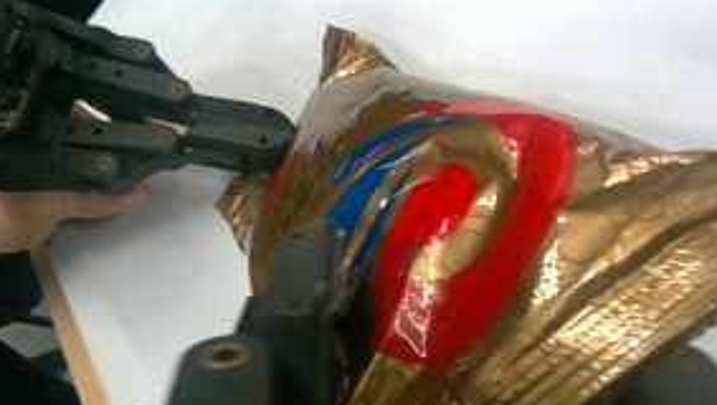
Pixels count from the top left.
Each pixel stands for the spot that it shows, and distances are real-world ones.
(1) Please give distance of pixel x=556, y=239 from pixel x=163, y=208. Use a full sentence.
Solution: The vector from pixel x=556, y=239 to pixel x=163, y=208 has a length of 23.4 cm.
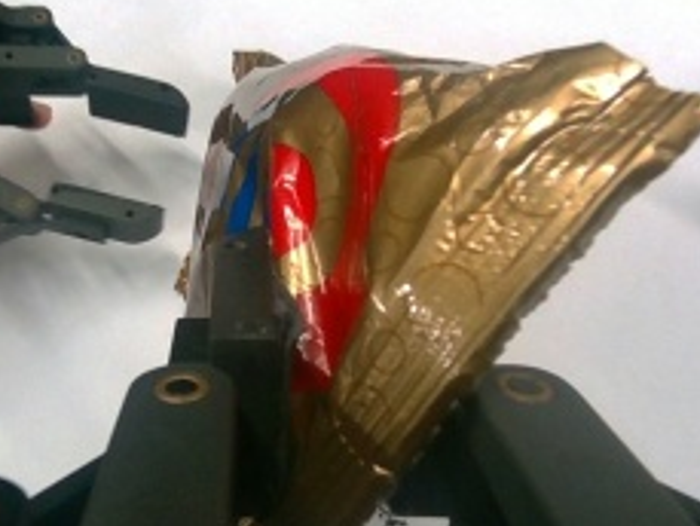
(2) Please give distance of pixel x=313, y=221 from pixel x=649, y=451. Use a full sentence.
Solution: The vector from pixel x=313, y=221 to pixel x=649, y=451 has a length of 12.7 cm.
